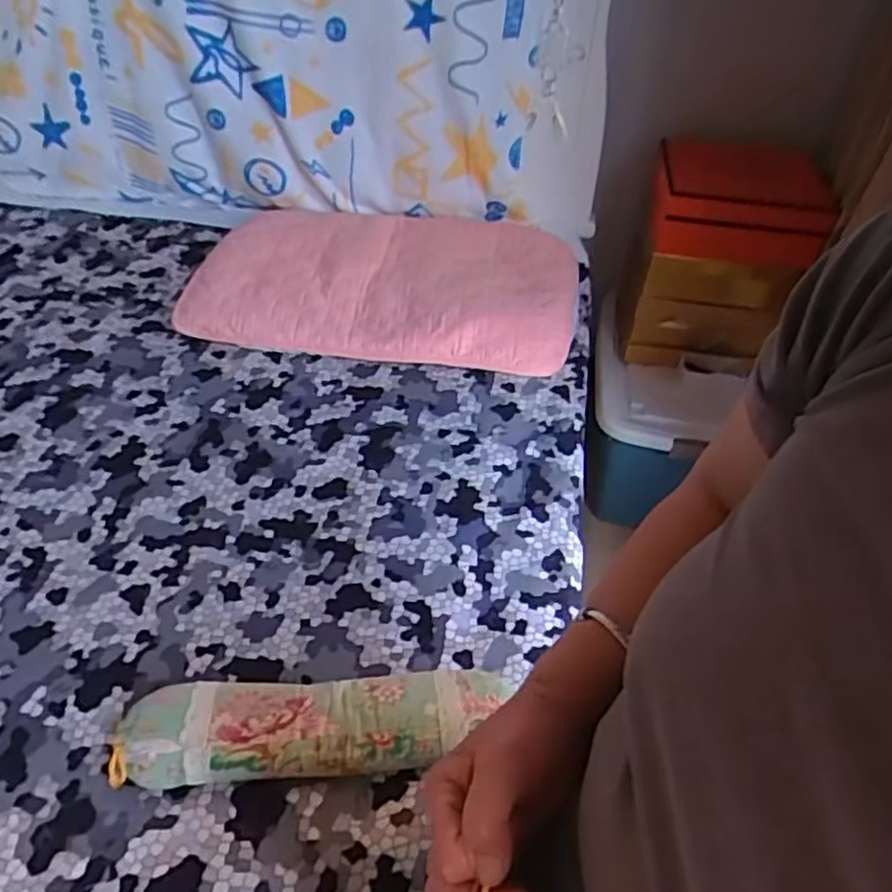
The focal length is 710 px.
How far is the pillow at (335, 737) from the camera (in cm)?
68.3
